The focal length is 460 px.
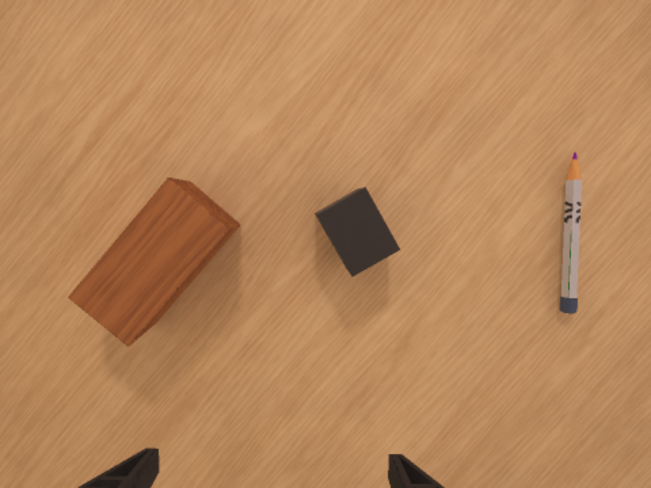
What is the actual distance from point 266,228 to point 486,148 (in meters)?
0.157

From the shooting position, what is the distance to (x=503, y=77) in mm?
312

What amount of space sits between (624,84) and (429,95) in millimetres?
130

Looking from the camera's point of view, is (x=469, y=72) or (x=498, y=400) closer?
(x=469, y=72)

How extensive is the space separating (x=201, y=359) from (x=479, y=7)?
11.80 inches

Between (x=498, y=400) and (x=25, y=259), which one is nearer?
(x=25, y=259)

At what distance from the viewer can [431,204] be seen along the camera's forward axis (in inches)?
12.49

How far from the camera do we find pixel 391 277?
32.0 centimetres

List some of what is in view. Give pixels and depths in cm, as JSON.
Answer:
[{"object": "pencil", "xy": [571, 239], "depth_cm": 31.5}, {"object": "block", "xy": [153, 259], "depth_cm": 25.6}]

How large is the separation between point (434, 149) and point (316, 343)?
0.506 feet

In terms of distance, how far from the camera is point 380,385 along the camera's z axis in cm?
32.7

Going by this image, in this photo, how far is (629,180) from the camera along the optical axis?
0.324 meters

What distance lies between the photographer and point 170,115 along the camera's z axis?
0.990 ft

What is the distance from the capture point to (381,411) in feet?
1.078

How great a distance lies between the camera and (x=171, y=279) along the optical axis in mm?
257

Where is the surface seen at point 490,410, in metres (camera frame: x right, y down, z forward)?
(0.116, 0.117, 0.333)

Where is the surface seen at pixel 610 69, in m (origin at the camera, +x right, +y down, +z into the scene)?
(0.188, -0.115, 0.316)
